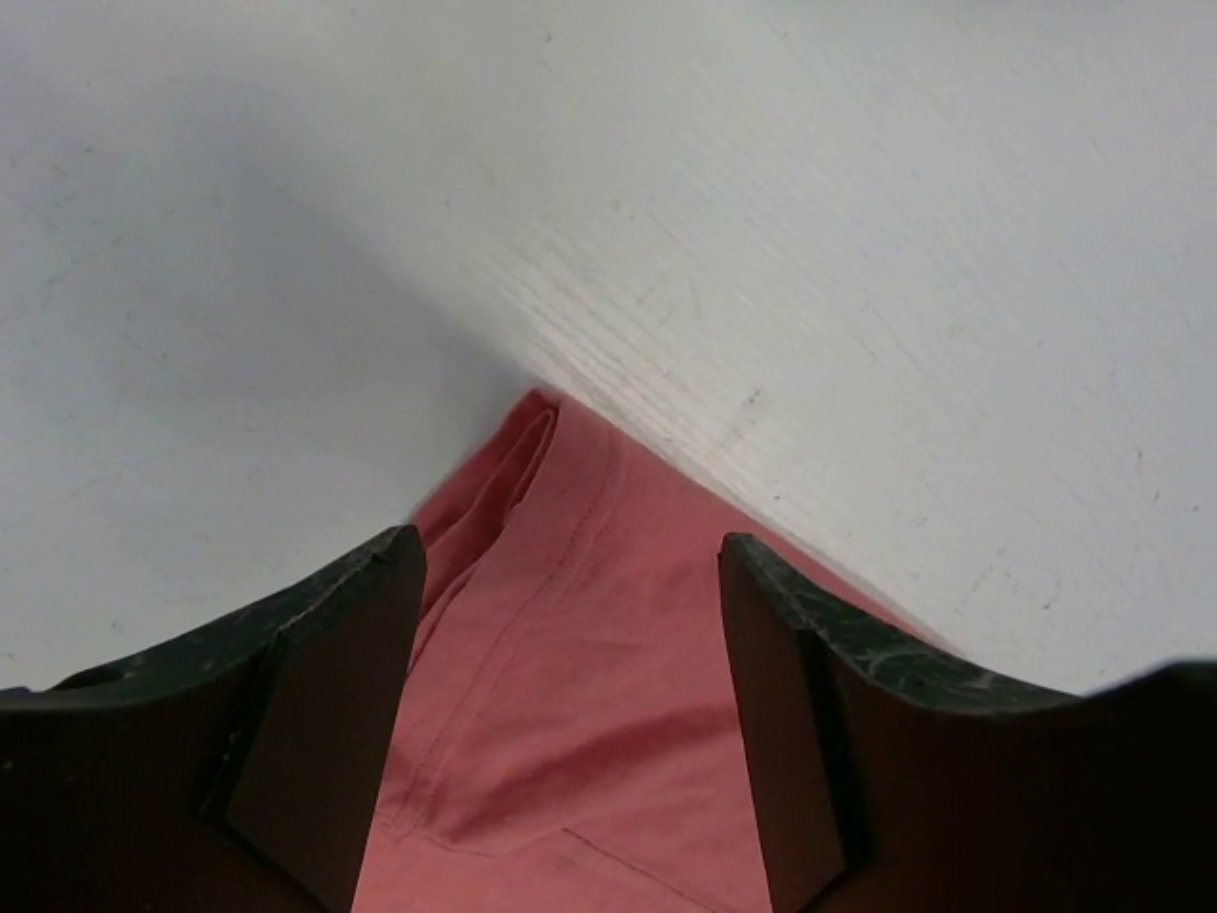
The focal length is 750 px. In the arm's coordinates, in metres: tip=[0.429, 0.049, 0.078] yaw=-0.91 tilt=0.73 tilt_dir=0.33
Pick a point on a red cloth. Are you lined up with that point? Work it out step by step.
Red cloth: pixel (567, 778)
Spot straight below the gripper: (521, 489)
Error right in the picture ≈ 0.015 m
Error up in the picture ≈ -0.095 m
Picture right, in the arm's axes = (cos(yaw), sin(yaw)) = (cos(-0.91), sin(-0.91)) = (0.614, -0.790)
Picture up, in the arm's axes = (-sin(yaw), cos(yaw)) = (0.790, 0.614)
Move = error right * picture right + error up * picture up = 0.015 * (0.614, -0.790) + (-0.095) * (0.790, 0.614) = (-0.066, -0.070) m
New position = tip + move = (0.429, 0.049) + (-0.066, -0.070) = (0.363, -0.021) m
Distance to move = sqrt((-0.066)^2 + (-0.070)^2) = 0.096 m
Lined up (within 0.02 m)? 0.096 >= 0.02, so no
